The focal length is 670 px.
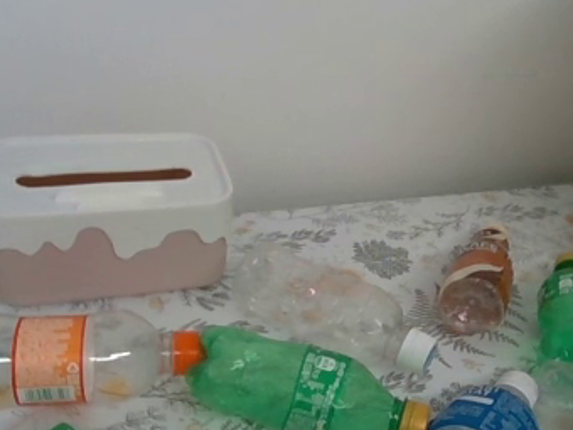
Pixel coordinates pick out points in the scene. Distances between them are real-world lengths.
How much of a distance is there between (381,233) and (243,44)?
229 mm

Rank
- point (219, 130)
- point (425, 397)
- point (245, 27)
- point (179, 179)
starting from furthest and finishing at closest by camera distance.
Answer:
point (219, 130)
point (245, 27)
point (179, 179)
point (425, 397)

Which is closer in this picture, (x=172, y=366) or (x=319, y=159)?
(x=172, y=366)

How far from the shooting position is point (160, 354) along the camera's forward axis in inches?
18.15

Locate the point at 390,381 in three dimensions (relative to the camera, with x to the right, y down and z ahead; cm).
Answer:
(7.9, 12.8, 49.7)

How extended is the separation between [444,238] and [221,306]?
253mm

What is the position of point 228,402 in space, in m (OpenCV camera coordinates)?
(-0.037, 0.123, 0.440)

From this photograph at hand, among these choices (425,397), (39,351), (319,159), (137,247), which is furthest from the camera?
(319,159)

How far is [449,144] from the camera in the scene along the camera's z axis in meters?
0.786

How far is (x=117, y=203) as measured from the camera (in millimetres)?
521

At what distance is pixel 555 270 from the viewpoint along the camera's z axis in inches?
23.39

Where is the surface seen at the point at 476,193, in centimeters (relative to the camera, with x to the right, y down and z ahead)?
(22.5, -2.6, 77.0)

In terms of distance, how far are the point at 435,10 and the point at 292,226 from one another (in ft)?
0.891

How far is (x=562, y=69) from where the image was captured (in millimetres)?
780

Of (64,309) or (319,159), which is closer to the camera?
(64,309)

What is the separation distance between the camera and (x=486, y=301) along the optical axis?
0.521 m

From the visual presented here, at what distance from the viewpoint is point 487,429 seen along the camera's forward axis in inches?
15.22

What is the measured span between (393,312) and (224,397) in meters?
0.185

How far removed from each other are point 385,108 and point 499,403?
407 mm

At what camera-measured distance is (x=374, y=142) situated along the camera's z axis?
0.754 metres

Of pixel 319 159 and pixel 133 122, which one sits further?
pixel 319 159

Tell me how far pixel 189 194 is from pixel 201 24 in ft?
0.592

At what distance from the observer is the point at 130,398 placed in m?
0.470
